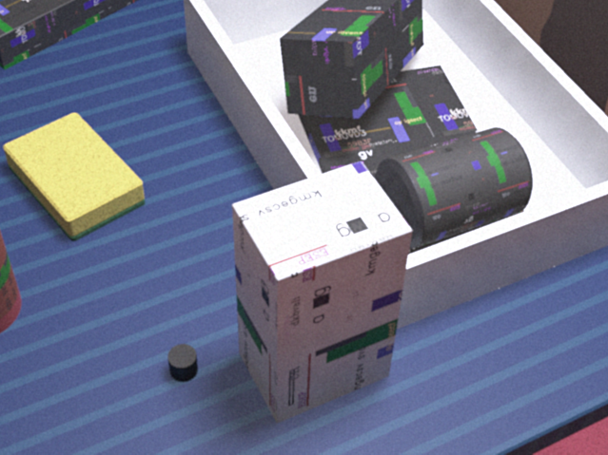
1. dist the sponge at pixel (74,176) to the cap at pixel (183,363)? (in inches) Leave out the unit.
8.1
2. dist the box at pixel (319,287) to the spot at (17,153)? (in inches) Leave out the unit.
14.1
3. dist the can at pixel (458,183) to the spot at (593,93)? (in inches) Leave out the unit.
23.4
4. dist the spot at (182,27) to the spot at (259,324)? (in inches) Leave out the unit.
17.7
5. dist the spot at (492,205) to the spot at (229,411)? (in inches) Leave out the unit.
10.2
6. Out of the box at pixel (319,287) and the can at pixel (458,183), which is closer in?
box
